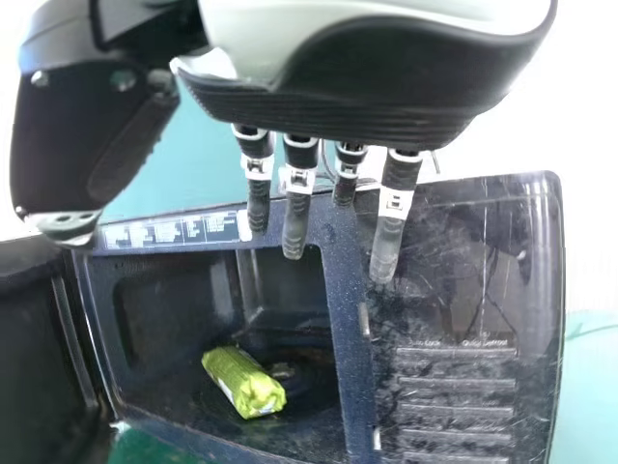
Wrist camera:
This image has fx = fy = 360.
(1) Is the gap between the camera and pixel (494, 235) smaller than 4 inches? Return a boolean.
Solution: false
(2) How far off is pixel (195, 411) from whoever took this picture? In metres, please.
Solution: approximately 0.358 metres
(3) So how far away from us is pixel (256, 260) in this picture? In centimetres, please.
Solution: approximately 64.9 centimetres
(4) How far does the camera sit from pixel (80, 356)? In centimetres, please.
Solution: approximately 34.4 centimetres
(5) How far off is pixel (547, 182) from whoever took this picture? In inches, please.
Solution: approximately 6.2 inches
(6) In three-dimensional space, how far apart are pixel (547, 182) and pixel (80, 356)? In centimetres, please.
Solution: approximately 47.6 centimetres
